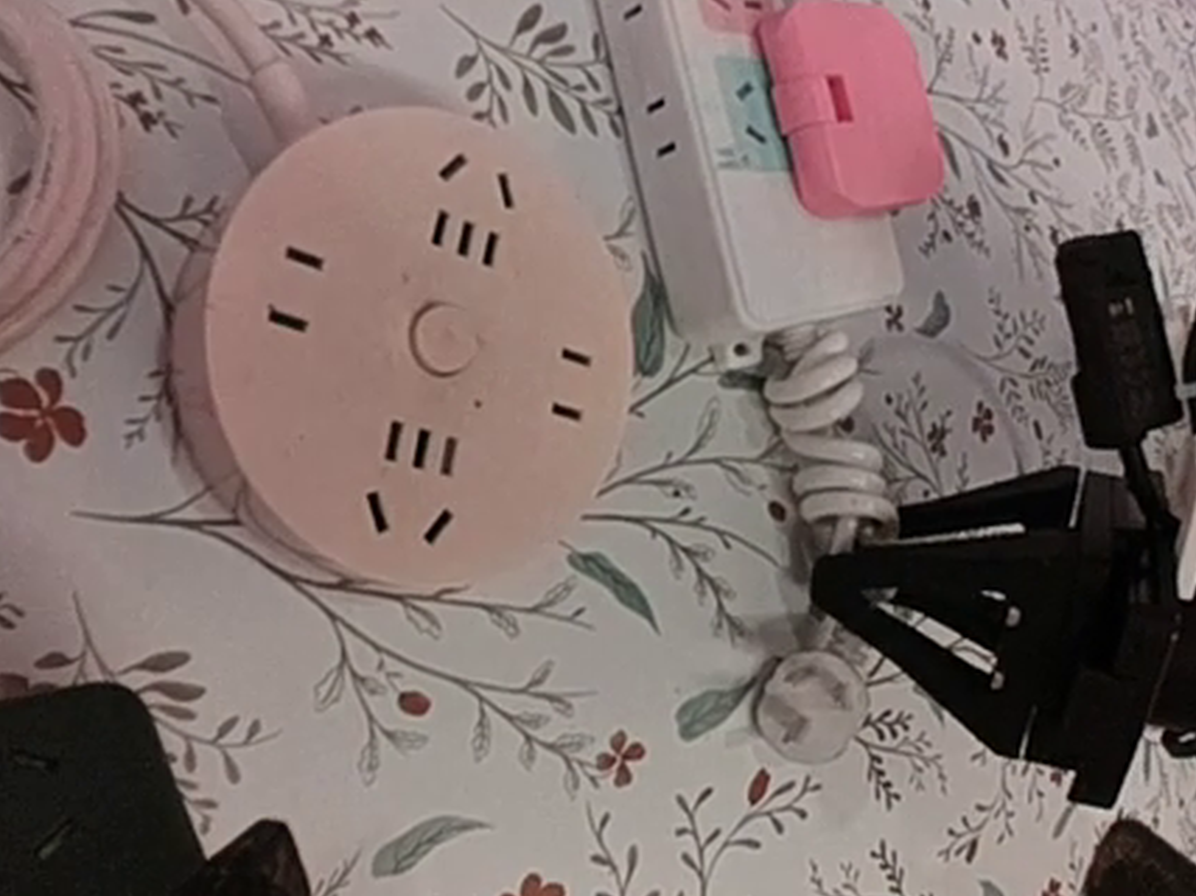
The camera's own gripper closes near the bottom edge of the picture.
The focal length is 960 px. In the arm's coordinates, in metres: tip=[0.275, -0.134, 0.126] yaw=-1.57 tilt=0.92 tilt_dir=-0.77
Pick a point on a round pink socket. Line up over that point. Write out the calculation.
Round pink socket: at (407, 340)
Going straight down, the gripper lands at: (296, 719)
Gap right in the picture ≈ 0.010 m
Gap up in the picture ≈ 0.079 m
Picture right, in the arm's axes = (cos(yaw), sin(yaw)) = (cos(-1.57), sin(-1.57)) = (0.001, -1.000)
Picture up, in the arm's axes = (-sin(yaw), cos(yaw)) = (1.000, 0.001)
Move = gap right * picture right + gap up * picture up = 0.010 * (0.001, -1.000) + 0.079 * (1.000, 0.001) = (0.079, -0.010) m
Goal = tip + move = (0.275, -0.134) + (0.079, -0.010) = (0.354, -0.144) m
Length of the move = sqrt(0.079^2 + (-0.010)^2) = 0.080 m
Lined up already (within 0.02 m)? 0.080 >= 0.02, so no
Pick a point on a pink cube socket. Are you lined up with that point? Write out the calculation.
Pink cube socket: at (850, 96)
Going straight down, the gripper lands at: (296, 719)
Gap right in the picture ≈ 0.129 m
Gap up in the picture ≈ 0.168 m
Picture right, in the arm's axes = (cos(yaw), sin(yaw)) = (cos(-1.57), sin(-1.57)) = (0.001, -1.000)
Picture up, in the arm's axes = (-sin(yaw), cos(yaw)) = (1.000, 0.001)
Move = gap right * picture right + gap up * picture up = 0.129 * (0.001, -1.000) + 0.168 * (1.000, 0.001) = (0.168, -0.129) m
Goal = tip + move = (0.275, -0.134) + (0.168, -0.129) = (0.443, -0.263) m
Length of the move = sqrt(0.168^2 + (-0.129)^2) = 0.212 m
Lined up (within 0.02 m)? 0.212 >= 0.02, so no
